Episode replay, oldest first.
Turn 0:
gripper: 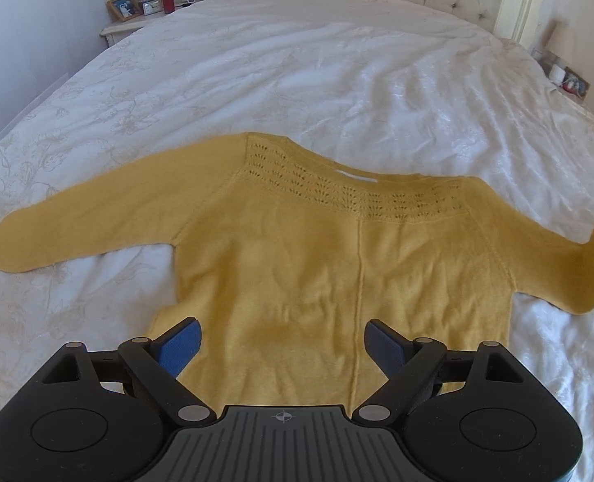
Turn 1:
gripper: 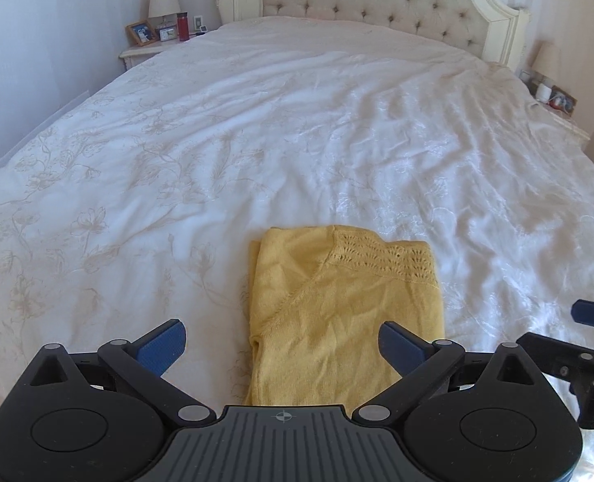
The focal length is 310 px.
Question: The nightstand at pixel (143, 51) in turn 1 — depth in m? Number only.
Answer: 1.33

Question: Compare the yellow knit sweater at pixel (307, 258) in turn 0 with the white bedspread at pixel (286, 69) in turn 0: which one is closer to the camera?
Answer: yellow knit sweater

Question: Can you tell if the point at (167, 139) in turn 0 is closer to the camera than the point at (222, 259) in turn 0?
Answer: No

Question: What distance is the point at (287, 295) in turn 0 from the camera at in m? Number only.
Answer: 0.29

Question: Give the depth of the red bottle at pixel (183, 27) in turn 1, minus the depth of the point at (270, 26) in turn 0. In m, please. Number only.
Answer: 0.59

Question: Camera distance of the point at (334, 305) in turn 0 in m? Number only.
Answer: 0.29

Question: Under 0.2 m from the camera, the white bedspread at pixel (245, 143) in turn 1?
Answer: No

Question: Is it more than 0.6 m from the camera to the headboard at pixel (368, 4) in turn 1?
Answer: Yes

